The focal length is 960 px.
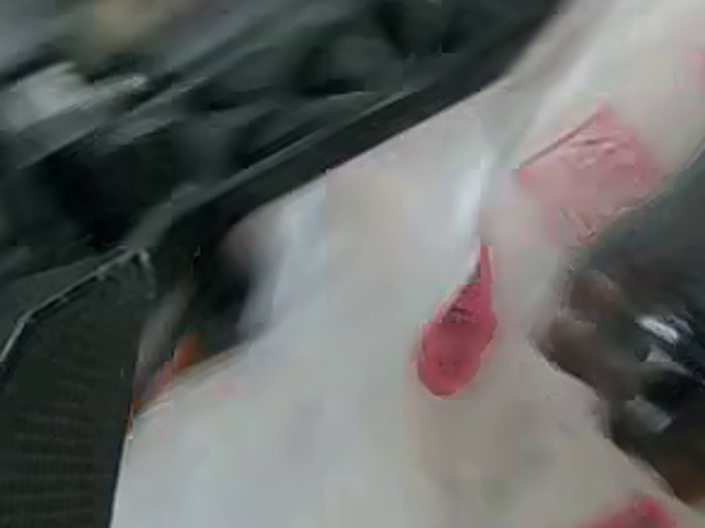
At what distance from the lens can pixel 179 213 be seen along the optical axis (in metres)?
0.11

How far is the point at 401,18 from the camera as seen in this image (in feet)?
0.40

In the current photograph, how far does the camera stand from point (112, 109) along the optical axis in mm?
115

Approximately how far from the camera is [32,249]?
4.41 inches

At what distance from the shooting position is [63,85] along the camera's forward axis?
0.380 ft

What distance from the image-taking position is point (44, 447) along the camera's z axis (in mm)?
76

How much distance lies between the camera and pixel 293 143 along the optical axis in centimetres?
11.7

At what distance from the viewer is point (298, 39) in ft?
0.39

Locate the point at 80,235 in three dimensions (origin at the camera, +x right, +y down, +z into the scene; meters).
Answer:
(-0.032, -0.004, 0.113)

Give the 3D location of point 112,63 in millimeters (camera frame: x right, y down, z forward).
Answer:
(-30, -26, 121)

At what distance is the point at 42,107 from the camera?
11.4 centimetres
